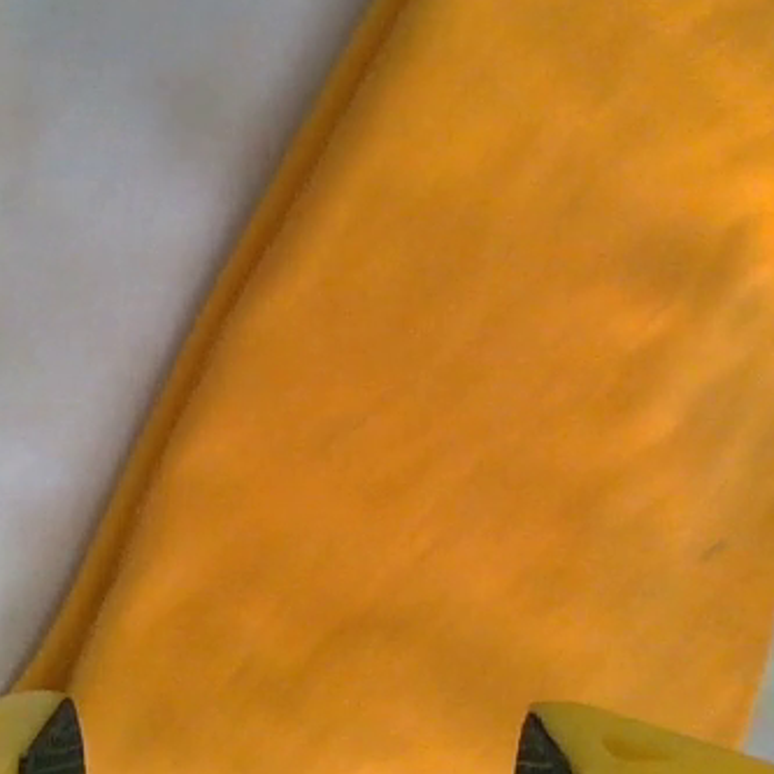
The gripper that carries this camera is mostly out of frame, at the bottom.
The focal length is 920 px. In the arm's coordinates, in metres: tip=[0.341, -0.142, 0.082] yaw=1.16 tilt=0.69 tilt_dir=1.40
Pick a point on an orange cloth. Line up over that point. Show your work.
Orange cloth: pixel (563, 298)
Going straight down, the gripper lands at: (38, 532)
Gap right in the image: about 0.114 m
Gap up in the image: about 0.026 m
Image right, in the arm's axes = (cos(yaw), sin(yaw)) = (cos(1.16), sin(1.16)) = (0.399, 0.917)
Image up, in the arm's axes = (-sin(yaw), cos(yaw)) = (-0.917, 0.399)
Move = gap right * image right + gap up * image up = 0.114 * (0.399, 0.917) + 0.026 * (-0.917, 0.399) = (0.022, 0.115) m
Target = tip + move = (0.341, -0.142) + (0.022, 0.115) = (0.363, -0.027) m
Length of the move = sqrt(0.022^2 + 0.115^2) = 0.117 m
Lined up before moving (within 0.02 m)? 0.117 >= 0.02, so no
